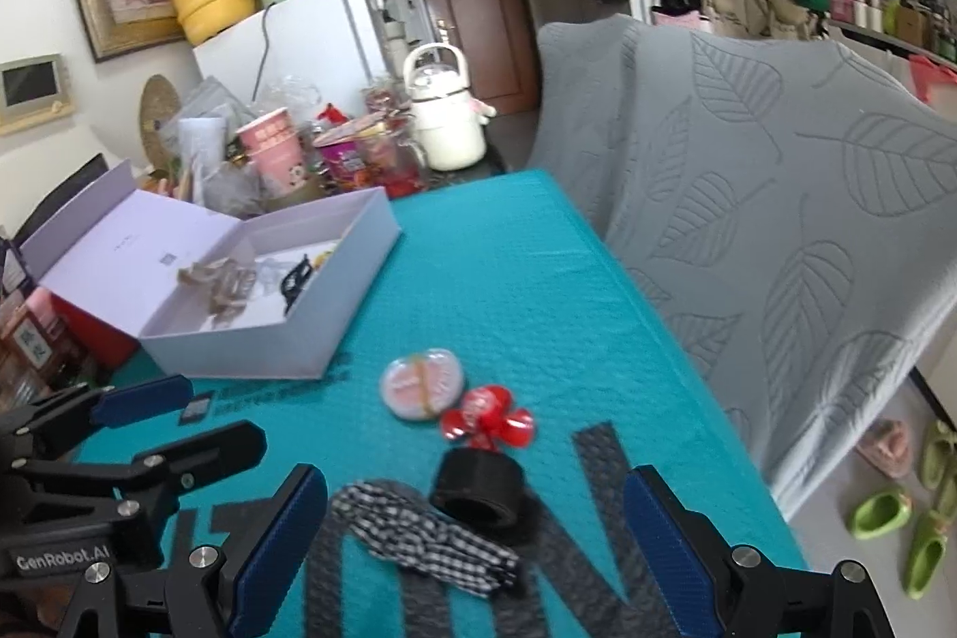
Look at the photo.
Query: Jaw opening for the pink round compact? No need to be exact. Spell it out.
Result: Six centimetres.
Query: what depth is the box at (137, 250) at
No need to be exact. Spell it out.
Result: Thirty-nine centimetres.
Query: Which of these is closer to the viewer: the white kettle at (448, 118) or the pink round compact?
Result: The pink round compact.
